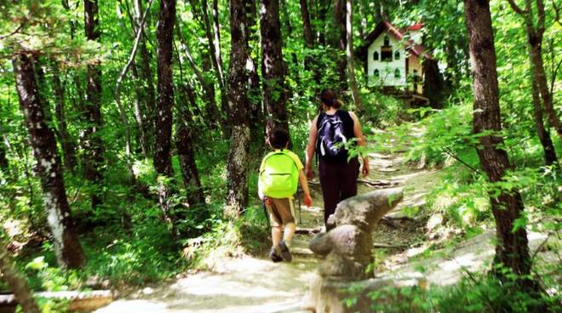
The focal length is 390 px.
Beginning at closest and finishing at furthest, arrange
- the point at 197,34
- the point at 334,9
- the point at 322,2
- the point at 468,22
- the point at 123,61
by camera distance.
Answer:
the point at 468,22 → the point at 123,61 → the point at 197,34 → the point at 334,9 → the point at 322,2

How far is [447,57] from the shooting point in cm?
1644

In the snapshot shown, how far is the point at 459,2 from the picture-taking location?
366 inches

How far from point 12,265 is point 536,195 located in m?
6.30

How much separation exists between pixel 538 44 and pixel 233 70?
450 cm

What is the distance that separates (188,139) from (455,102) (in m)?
13.6

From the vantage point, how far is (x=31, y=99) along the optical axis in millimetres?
5902

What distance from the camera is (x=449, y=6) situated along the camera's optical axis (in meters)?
10.7

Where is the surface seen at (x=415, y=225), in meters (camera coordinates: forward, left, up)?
(7.52, -2.57, -1.33)

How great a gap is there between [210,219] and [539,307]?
4.66 metres

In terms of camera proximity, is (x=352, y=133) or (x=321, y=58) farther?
(x=321, y=58)

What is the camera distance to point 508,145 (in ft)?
16.0

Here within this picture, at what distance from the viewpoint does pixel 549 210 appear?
3.48 m

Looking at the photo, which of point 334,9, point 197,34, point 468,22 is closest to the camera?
point 468,22

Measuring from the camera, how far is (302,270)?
19.0 feet

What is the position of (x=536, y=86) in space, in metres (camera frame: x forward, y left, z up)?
(5.44, -3.54, 0.97)

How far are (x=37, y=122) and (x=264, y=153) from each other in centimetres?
542

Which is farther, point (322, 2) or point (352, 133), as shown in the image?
point (322, 2)

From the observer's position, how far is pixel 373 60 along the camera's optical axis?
30891 millimetres

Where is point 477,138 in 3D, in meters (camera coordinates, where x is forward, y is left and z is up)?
(3.44, -1.72, 0.16)

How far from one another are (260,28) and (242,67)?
2.99 m

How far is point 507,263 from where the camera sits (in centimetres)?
334

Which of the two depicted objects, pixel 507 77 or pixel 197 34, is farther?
pixel 197 34
